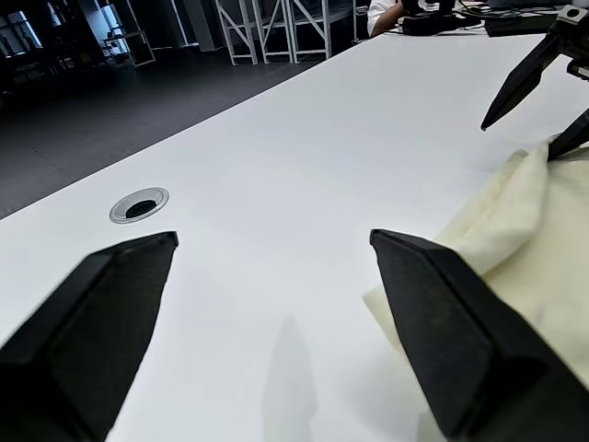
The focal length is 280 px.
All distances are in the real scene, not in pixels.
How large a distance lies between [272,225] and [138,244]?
0.572 feet

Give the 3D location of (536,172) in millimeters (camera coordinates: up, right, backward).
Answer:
(47, 192, -219)

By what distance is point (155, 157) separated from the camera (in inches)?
15.97

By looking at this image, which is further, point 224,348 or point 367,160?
point 367,160

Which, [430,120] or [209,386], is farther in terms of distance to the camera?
[430,120]

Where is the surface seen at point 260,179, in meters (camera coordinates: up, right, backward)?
(0.062, -0.037, -0.319)

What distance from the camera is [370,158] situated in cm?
31.0

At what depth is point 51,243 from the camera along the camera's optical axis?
0.288 meters

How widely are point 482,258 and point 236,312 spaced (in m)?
0.154

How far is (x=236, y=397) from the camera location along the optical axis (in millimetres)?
140

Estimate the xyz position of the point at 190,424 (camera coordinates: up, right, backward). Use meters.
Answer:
(-0.092, -0.049, -0.134)

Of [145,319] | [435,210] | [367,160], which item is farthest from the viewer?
[367,160]

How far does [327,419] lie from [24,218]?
41.7 centimetres

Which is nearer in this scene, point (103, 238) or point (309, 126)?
point (103, 238)

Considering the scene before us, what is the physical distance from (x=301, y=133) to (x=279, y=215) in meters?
0.188

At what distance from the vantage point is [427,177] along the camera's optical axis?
0.263 metres

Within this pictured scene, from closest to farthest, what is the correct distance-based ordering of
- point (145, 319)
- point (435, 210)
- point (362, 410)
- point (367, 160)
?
point (145, 319) < point (362, 410) < point (435, 210) < point (367, 160)

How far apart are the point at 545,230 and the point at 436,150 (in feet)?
0.494

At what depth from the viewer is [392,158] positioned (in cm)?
30.1

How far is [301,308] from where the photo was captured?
17.4 cm

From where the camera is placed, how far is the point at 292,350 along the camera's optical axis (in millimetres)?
154

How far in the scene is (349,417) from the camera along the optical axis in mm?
124

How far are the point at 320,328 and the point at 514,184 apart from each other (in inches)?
7.38
